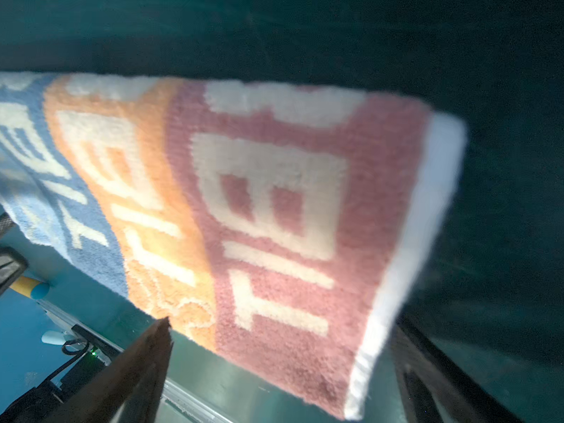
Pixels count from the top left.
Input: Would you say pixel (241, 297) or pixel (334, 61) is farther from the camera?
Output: Of pixel (241, 297) and pixel (334, 61), the one with the larger depth is pixel (241, 297).
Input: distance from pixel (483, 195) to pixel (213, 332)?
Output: Pixel (483, 195) and pixel (213, 332) sit about 0.128 meters from each other.
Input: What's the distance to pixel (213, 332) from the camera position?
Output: Judging by eye, pixel (213, 332) is 0.129 meters from the camera.
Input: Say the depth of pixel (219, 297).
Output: Pixel (219, 297) sits 0.115 meters from the camera.
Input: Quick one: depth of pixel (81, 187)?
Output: Pixel (81, 187) has a depth from the camera of 0.117 meters.
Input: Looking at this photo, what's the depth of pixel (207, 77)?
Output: Seen from the camera, pixel (207, 77) lies at a depth of 0.075 meters.
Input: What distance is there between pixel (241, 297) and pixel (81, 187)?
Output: A straight line from pixel (241, 297) to pixel (81, 187) would be 0.097 meters long.
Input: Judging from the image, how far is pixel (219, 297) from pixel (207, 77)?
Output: A string stretched from pixel (219, 297) to pixel (207, 77) would measure 0.089 meters.
